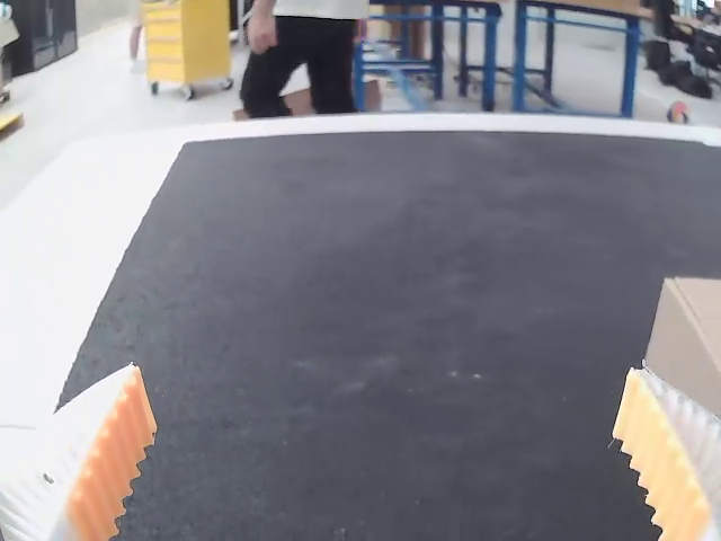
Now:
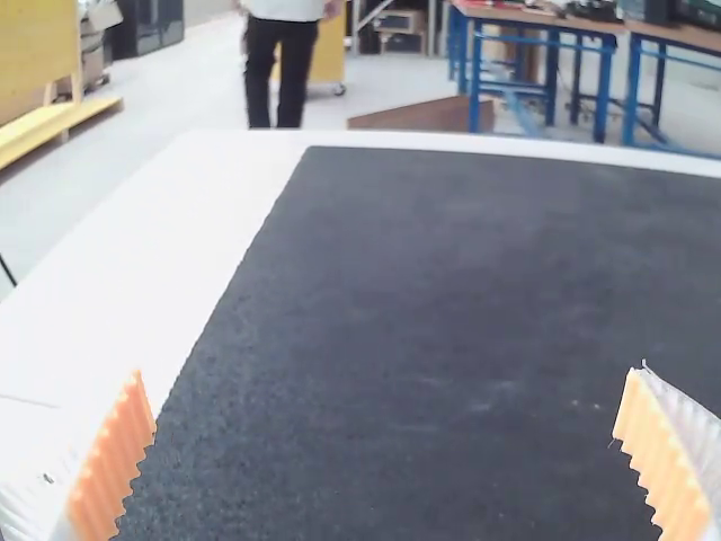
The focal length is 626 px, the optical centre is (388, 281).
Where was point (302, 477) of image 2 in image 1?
[184, 471]
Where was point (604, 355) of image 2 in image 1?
[483, 323]
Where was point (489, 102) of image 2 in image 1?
[374, 81]
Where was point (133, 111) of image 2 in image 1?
[33, 126]
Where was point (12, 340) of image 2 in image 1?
out of view
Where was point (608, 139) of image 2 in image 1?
[498, 107]
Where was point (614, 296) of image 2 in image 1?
[492, 263]
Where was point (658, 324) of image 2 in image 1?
[541, 286]
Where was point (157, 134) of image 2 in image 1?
[54, 146]
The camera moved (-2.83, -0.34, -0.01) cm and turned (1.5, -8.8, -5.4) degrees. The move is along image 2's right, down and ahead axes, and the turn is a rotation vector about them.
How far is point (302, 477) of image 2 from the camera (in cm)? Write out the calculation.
In image 1: (184, 471)
Lens distortion: too large to triangulate
Depth by eye ≈ 35.4 cm
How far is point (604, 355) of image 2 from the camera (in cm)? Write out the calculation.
In image 1: (483, 323)
Lens distortion: too large to triangulate
Depth by eye ≈ 47.1 cm
